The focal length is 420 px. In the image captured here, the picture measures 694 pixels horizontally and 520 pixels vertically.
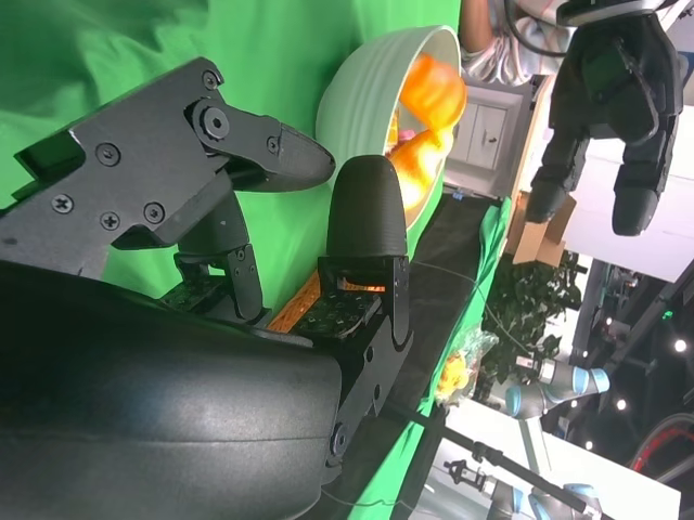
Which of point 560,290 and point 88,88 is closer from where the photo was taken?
point 88,88

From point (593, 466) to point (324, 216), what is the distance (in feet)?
6.523

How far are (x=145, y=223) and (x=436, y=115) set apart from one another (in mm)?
349

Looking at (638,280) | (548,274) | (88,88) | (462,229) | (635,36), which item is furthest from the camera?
(638,280)

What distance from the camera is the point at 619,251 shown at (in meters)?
2.627

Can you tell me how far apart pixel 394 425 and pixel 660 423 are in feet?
19.593

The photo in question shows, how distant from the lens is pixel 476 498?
4.942 feet

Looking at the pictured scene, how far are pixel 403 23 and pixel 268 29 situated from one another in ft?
0.837

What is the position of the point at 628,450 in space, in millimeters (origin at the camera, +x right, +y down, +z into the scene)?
(3587, 2478, 5402)

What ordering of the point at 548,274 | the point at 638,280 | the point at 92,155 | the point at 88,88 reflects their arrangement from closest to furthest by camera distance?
the point at 92,155
the point at 88,88
the point at 548,274
the point at 638,280

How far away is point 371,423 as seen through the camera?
1.001 meters

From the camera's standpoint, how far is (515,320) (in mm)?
4560

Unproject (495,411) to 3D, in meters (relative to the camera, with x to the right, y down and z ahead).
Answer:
(0.679, 0.720, 1.984)

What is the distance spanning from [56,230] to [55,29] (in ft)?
0.560

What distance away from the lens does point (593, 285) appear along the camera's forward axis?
17.954 ft

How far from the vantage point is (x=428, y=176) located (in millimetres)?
416

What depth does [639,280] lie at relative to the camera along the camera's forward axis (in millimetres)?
5333

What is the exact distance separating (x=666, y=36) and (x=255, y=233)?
1.098 feet

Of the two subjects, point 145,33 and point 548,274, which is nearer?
point 145,33

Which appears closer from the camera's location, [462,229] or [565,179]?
[565,179]

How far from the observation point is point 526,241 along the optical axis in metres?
2.378

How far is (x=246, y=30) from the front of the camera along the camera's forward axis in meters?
0.287

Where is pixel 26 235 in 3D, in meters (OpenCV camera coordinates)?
(-0.057, -0.004, 0.073)
